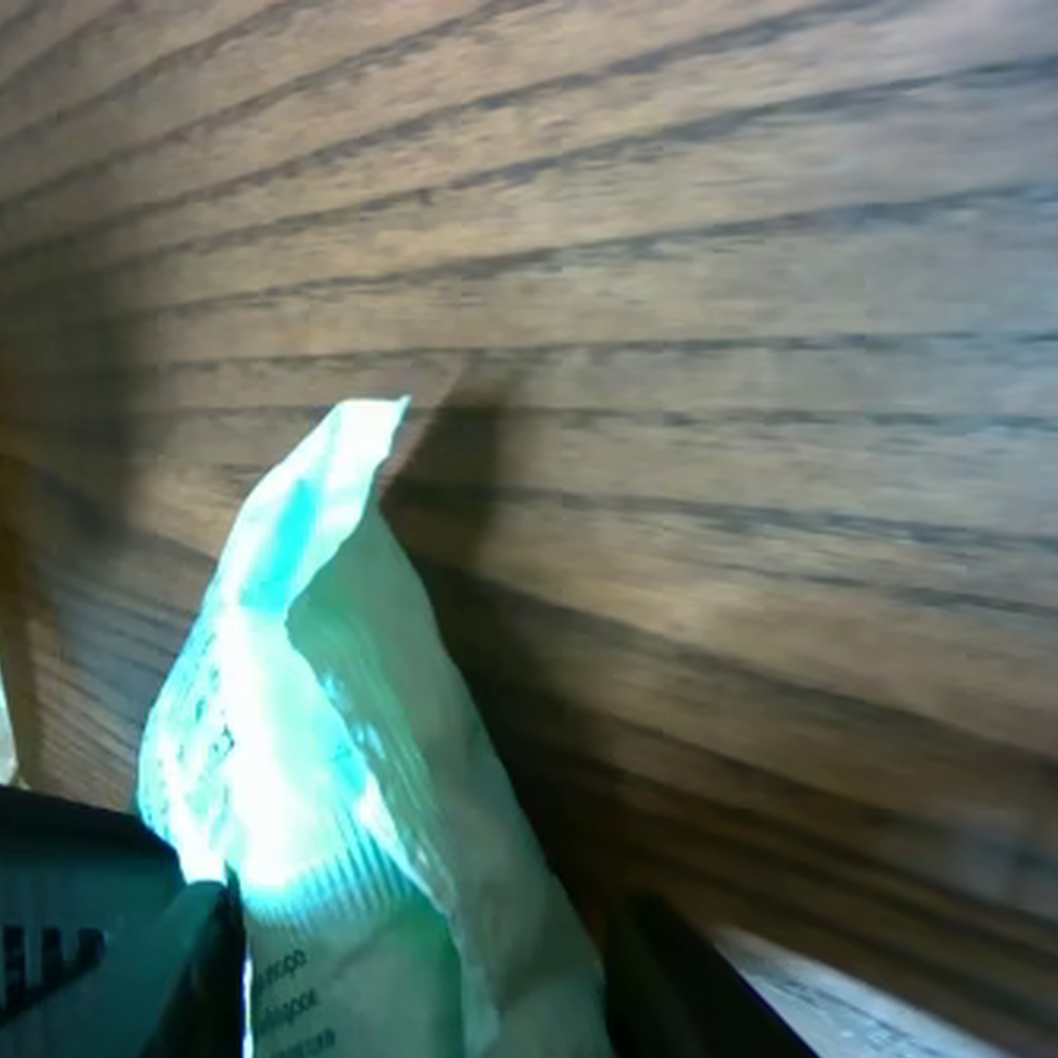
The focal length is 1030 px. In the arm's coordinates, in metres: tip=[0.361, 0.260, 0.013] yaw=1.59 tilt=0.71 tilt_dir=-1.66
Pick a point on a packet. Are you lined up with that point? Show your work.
Packet: at (323, 787)
Spot straight below the gripper: (450, 939)
Offset right in the image: about -0.008 m
Offset up in the image: about 0.017 m
Image right, in the arm's axes = (cos(yaw), sin(yaw)) = (cos(1.59), sin(1.59)) = (-0.019, 1.000)
Image up, in the arm's axes = (-sin(yaw), cos(yaw)) = (-1.000, -0.019)
Move = offset right * image right + offset up * image up = -0.008 * (-0.019, 1.000) + 0.017 * (-1.000, -0.019) = (-0.017, -0.008) m
New position = tip + move = (0.361, 0.260) + (-0.017, -0.008) = (0.344, 0.252) m
Length of the move = sqrt((-0.017)^2 + (-0.008)^2) = 0.019 m
Lined up (within 0.02 m)? 0.019 < 0.02, so yes
